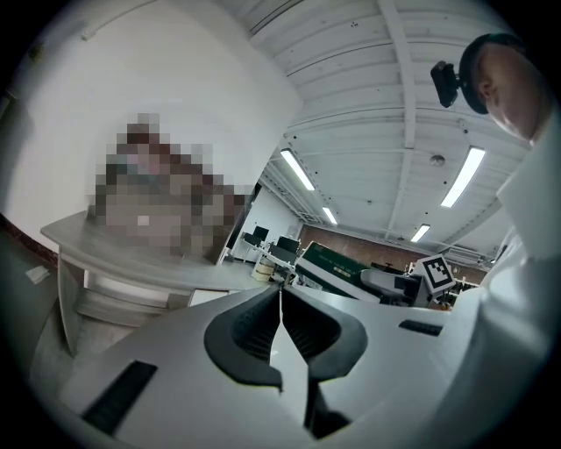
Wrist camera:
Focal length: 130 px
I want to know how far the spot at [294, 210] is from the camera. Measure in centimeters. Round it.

531cm

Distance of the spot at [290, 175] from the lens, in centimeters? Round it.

346cm

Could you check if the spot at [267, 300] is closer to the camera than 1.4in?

nope

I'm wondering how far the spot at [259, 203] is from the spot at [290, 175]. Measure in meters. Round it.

1.60m

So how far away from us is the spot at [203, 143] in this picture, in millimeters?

773mm

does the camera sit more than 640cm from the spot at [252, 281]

nope

